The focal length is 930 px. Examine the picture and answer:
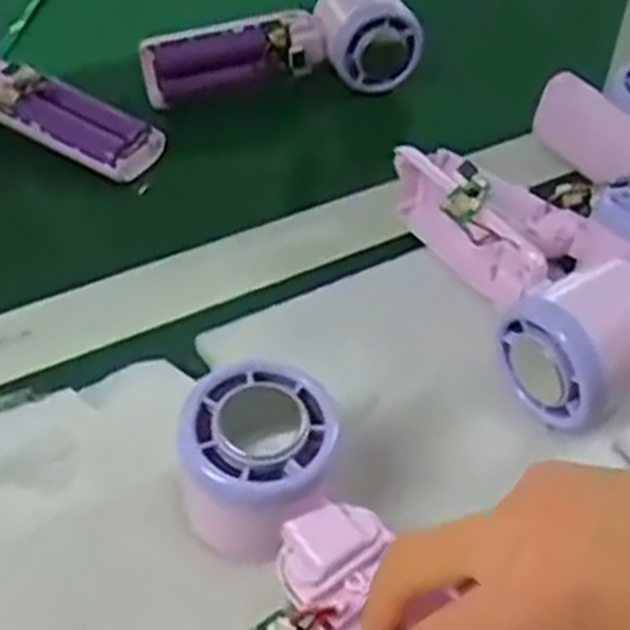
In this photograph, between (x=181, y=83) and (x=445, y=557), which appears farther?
(x=181, y=83)

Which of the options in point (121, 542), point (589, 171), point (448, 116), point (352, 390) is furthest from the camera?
point (448, 116)

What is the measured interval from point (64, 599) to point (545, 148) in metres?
0.348

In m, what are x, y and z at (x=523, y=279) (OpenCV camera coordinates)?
(0.089, -0.015, 0.392)

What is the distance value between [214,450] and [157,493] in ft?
0.179

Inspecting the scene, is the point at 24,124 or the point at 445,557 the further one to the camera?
the point at 24,124

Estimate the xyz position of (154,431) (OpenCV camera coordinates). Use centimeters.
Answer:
(-6.5, 4.7, 38.1)

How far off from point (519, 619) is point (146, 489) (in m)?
0.163

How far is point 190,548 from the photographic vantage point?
345 millimetres

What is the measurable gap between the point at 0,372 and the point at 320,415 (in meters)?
0.170

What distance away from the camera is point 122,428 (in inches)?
15.04

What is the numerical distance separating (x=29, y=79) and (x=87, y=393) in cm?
22.3

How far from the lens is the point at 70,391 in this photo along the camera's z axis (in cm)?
39.8

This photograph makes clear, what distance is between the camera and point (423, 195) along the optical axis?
0.456 m

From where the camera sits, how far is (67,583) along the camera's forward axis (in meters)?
0.338

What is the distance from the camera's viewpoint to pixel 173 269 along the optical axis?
1.509 feet

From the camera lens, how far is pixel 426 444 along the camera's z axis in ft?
1.242

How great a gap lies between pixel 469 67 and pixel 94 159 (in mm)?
316

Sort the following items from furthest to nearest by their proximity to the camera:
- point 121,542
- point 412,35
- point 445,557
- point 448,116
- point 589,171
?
1. point 448,116
2. point 412,35
3. point 589,171
4. point 121,542
5. point 445,557

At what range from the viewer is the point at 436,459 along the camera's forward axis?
378mm

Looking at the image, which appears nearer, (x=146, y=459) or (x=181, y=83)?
(x=146, y=459)

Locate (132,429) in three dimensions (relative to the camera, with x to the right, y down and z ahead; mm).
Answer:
(-74, 47, 382)

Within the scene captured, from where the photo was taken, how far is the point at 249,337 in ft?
1.390
